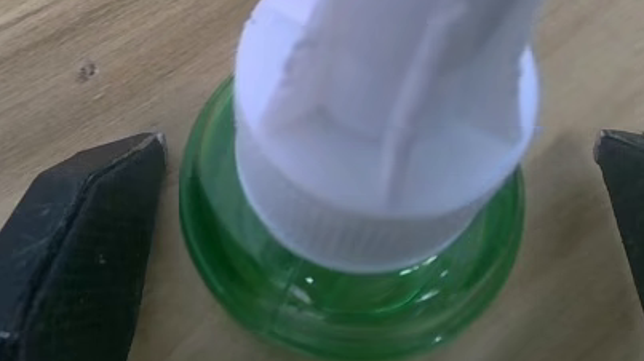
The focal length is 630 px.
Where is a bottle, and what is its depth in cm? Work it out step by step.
Location: (352, 189)
Opposite edges: (237, 58), (538, 100)
Apparent span = sqrt((538 - 237)**2 + (100 - 58)**2) = 304 px
True span ~ 3.2 cm
Depth = focal length * true span / apparent span = 630 * 3.2 / 304 = 6.6 cm
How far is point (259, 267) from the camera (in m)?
0.089
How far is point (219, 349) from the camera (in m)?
0.090
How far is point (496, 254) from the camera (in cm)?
9.6
